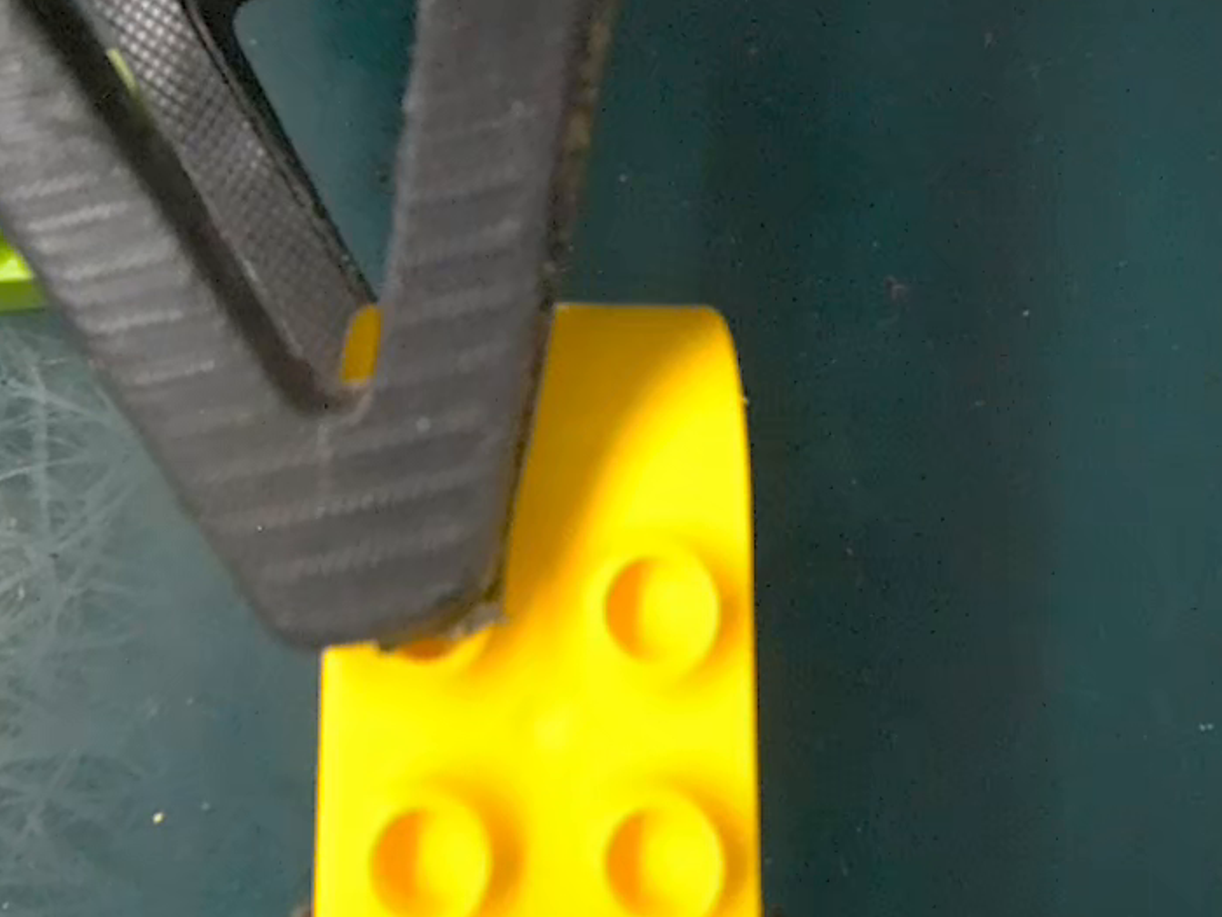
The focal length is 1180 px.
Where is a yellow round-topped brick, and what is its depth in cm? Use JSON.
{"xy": [547, 802], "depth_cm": 8.7}
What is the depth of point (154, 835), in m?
0.177
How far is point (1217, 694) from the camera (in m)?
0.191
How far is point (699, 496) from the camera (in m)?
0.092
